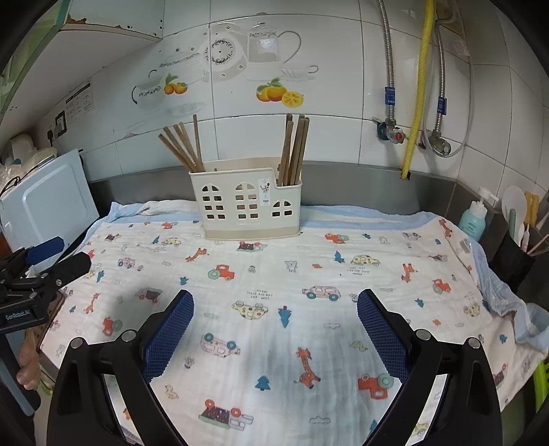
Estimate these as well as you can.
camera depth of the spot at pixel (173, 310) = 3.4 inches
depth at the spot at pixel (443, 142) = 12.2 inches
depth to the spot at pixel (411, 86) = 12.3 inches
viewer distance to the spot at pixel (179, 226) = 18.0 inches
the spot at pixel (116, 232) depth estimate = 17.6 inches
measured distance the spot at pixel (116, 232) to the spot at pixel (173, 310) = 20.3 inches
